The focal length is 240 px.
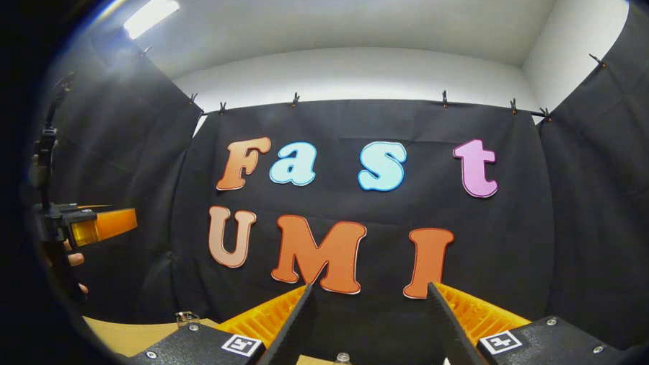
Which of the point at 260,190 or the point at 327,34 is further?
the point at 327,34

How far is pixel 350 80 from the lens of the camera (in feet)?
6.376

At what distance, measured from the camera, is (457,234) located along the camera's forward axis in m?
0.734

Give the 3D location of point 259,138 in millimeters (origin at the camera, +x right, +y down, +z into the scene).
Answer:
(-336, -253, 1129)

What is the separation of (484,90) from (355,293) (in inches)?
82.88

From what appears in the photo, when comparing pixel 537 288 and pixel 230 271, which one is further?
pixel 230 271

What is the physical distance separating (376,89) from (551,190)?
5.441 feet

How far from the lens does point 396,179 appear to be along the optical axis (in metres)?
0.903

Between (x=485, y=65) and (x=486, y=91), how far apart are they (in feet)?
1.642

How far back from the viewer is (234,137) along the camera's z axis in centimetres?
117.7

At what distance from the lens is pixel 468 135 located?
86.1cm

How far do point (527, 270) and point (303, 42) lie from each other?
2.862 metres

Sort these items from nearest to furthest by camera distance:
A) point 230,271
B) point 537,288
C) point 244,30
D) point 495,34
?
point 537,288 < point 230,271 < point 495,34 < point 244,30

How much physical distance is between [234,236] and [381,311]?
701 millimetres

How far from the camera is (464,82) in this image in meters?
1.656

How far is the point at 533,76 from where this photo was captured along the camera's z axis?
1280mm

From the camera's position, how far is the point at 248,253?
2.999 feet

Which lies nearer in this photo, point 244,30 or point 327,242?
point 327,242

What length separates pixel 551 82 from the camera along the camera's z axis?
1043 mm

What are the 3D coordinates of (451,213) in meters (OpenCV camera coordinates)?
(0.478, 0.135, 0.774)

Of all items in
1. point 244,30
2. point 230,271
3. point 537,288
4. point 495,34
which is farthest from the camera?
point 244,30

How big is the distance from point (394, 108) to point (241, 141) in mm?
799

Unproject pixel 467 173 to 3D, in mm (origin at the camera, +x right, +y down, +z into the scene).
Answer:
(573, -44, 798)
